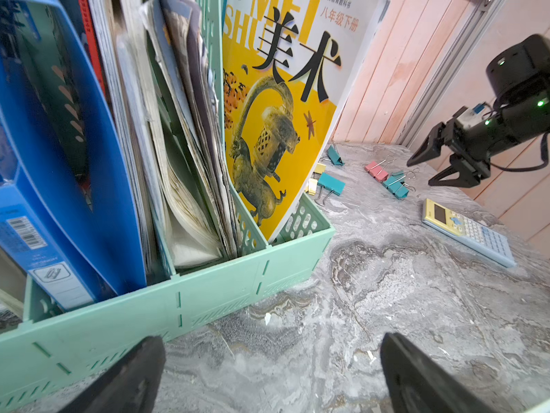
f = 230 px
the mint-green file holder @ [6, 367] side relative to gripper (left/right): left
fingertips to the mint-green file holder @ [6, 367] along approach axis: 2 cm
